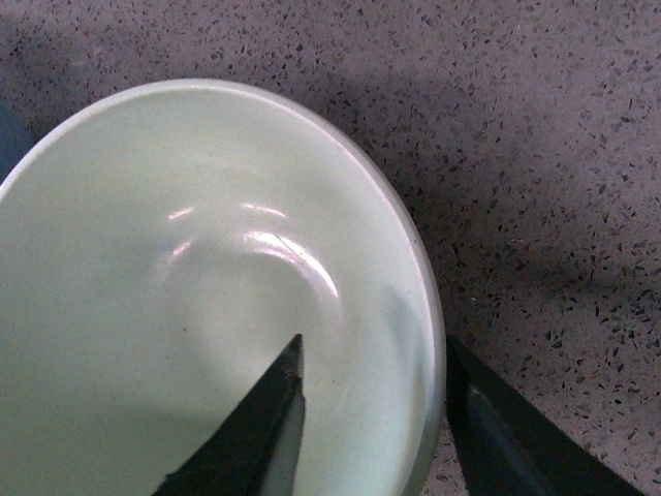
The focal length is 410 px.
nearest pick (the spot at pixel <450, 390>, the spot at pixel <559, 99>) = spot at pixel <450, 390>
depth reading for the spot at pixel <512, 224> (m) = 0.132
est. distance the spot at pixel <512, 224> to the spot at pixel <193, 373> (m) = 0.124
